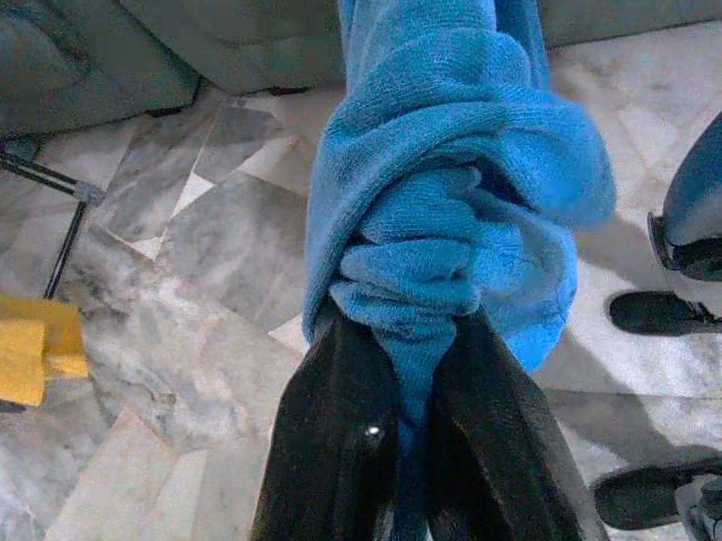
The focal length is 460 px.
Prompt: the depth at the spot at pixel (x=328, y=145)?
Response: ~3.5 in

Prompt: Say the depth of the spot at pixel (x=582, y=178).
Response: ~3.2 in

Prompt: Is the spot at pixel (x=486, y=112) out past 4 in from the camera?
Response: No

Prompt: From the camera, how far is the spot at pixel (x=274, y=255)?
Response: ~38.4 in

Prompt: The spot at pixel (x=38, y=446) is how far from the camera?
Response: ~40.4 in

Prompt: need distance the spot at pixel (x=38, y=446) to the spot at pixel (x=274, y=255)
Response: ~27.4 in

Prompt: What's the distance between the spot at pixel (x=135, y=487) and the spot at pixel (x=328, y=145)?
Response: ~40.9 in

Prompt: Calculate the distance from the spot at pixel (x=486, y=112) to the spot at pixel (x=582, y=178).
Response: ~0.9 in

